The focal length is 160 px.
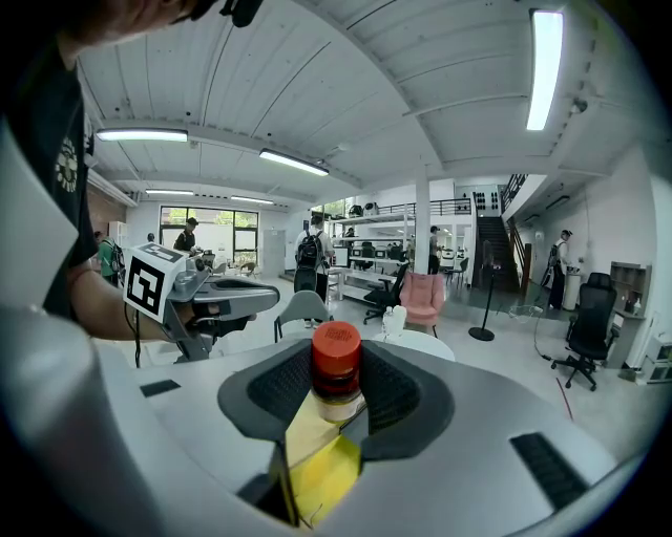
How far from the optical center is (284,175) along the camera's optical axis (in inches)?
132.40

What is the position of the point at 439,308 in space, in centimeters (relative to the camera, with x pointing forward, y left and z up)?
(186.8, -134.2, -59.0)

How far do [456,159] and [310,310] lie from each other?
3.29 metres

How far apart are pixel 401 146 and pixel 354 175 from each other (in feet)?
4.72

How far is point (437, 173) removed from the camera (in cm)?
240.4

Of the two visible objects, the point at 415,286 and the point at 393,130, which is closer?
the point at 393,130

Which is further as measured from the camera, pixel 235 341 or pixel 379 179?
pixel 379 179

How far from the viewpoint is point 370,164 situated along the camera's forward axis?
2753mm

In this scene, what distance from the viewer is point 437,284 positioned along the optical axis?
2.21m

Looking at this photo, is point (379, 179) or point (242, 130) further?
point (379, 179)

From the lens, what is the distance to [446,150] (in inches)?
75.97

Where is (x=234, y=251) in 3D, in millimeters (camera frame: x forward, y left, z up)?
(5533, 3951, 501)

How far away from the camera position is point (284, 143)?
2124 millimetres

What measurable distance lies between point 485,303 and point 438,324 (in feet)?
3.75

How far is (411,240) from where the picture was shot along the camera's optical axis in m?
2.87

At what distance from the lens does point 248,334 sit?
2.21 m

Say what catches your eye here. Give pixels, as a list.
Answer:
- bottle (337, 370)

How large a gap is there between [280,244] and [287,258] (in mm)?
614
